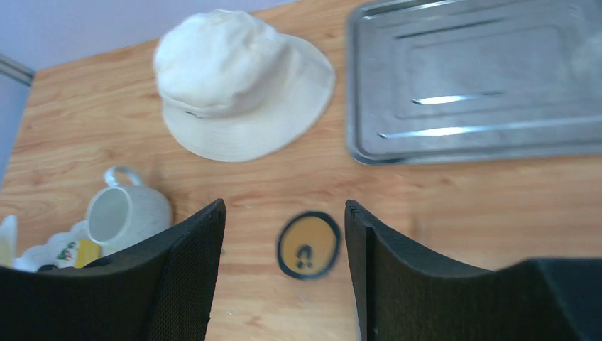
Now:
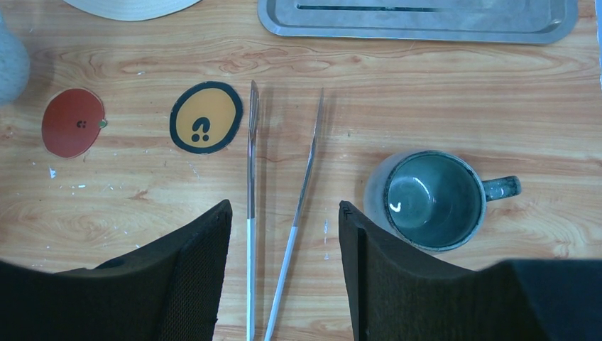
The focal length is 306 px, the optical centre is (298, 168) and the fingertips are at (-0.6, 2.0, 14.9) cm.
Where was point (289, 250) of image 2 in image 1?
out of view
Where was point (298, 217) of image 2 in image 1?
out of view
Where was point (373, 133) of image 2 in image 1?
[475, 254]
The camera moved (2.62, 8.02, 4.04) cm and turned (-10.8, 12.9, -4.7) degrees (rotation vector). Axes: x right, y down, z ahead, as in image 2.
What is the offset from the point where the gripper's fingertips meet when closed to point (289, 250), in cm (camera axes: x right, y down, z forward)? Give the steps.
Same point in image 1: out of view, so can't triangulate
Depth by eye ≈ 31.4 cm
Right of the camera = (x − centre x) × depth ÷ focal length = (289 − 298) × 31.4 ÷ 306 = -0.9 cm
Down from the camera = (y − centre y) × depth ÷ focal length = (250 − 168) × 31.4 ÷ 306 = 8.4 cm
Offset = (right, down, depth) − fingertips = (-0.9, 8.4, 31.4) − (-0.6, 2.0, 14.9) = (-0.3, 6.4, 16.5) cm
Is that point where the fingertips would close? no
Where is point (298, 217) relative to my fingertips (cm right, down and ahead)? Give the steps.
Same point in image 1: out of view, so can't triangulate
Depth by eye ≈ 32.3 cm
Right of the camera = (x − centre x) × depth ÷ focal length = (298 − 298) × 32.3 ÷ 306 = 0.0 cm
Down from the camera = (y − centre y) × depth ÷ focal length = (217 − 168) × 32.3 ÷ 306 = 5.2 cm
Offset = (right, down, depth) − fingertips = (0.0, 5.2, 32.3) − (-0.6, 2.0, 14.9) = (0.6, 3.2, 17.4) cm
Is that point where the fingertips would close? no
